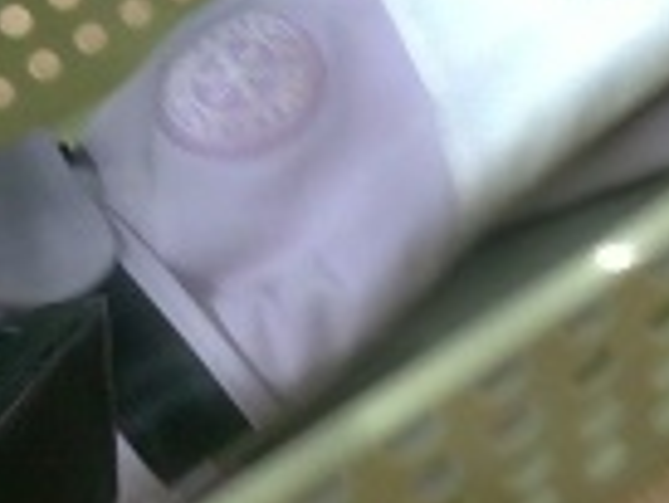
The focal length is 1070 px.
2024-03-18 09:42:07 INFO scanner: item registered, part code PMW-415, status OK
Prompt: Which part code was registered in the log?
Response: The registered part code was PMW-415.

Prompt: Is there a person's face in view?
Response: No, there is no face in view.

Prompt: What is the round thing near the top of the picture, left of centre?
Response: a pale, textured circular patch

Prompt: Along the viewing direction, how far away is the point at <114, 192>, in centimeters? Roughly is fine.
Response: 19cm.

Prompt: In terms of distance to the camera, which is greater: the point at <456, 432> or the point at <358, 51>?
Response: The point at <358, 51>.

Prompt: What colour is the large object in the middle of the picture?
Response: It is a pale purple colour.

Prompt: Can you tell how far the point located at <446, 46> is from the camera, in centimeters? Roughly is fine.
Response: 19cm.

